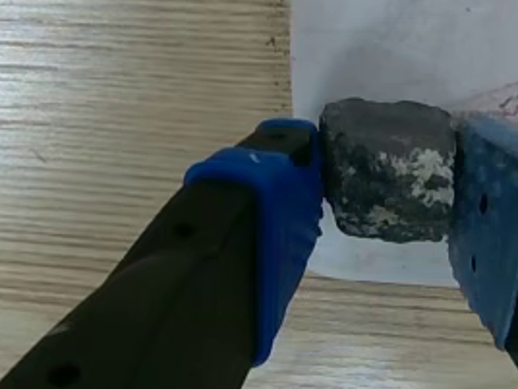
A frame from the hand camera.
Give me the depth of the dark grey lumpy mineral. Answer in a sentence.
The photo places the dark grey lumpy mineral at a depth of 12.5 cm.
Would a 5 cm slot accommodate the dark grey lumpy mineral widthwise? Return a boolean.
true
